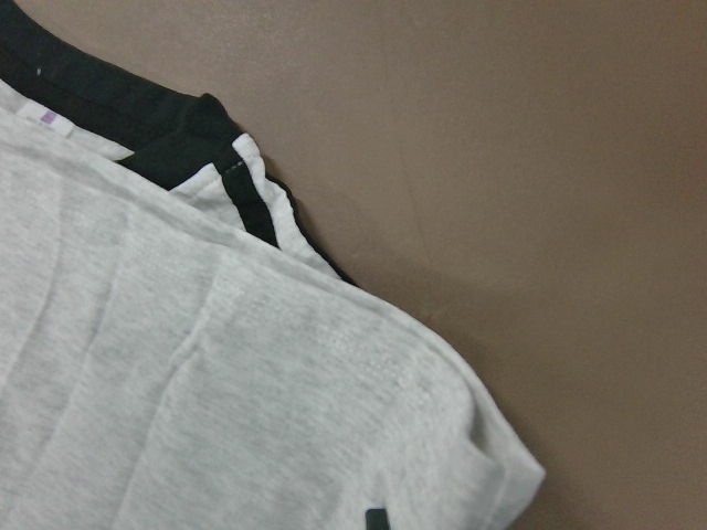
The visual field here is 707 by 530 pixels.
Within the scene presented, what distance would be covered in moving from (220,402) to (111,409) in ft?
0.156

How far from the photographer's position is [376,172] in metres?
0.192

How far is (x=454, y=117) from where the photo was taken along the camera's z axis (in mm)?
187

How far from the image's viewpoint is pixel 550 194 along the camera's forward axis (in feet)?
0.592

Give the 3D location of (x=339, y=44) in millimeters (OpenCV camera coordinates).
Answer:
(-6, -84, 197)

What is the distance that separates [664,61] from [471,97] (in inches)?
2.64

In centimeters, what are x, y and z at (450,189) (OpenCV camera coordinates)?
(3.5, -2.7, 18.7)

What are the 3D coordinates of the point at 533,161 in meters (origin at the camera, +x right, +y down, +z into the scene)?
(0.064, -0.036, 0.182)

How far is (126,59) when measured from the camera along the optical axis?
21.2cm

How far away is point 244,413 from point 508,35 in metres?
0.169

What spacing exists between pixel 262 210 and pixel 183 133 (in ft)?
0.151

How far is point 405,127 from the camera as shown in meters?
0.191

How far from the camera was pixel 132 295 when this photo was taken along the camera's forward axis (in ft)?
0.667

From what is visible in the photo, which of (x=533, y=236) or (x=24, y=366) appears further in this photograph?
(x=24, y=366)

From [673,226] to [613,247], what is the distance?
0.021 metres

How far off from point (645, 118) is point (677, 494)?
0.128 m

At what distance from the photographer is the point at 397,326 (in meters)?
0.177

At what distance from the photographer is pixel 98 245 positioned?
207mm

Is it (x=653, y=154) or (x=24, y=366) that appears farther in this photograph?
(x=24, y=366)

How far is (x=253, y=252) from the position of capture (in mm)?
192
